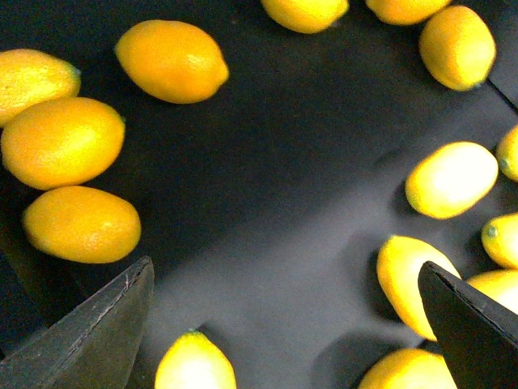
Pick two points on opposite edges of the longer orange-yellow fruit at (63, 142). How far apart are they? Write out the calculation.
Actual size ≈ 6.2 cm
Edge pixels: (56, 98), (71, 185)
Size in pixels = √((71 − 56)² + (185 − 98)²) = 88 px
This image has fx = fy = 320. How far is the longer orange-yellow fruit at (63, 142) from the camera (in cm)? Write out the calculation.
Depth = focal length × actual size ÷ size in pixels = 320 × 6.2 ÷ 88 = 22.5 cm
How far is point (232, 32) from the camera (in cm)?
31.8
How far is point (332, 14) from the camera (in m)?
0.300
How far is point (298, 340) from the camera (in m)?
0.257
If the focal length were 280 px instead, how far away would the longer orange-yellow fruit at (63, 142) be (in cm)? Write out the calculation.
Depth = focal length × actual size ÷ size in pixels = 280 × 6.2 ÷ 88 = 19.7 cm
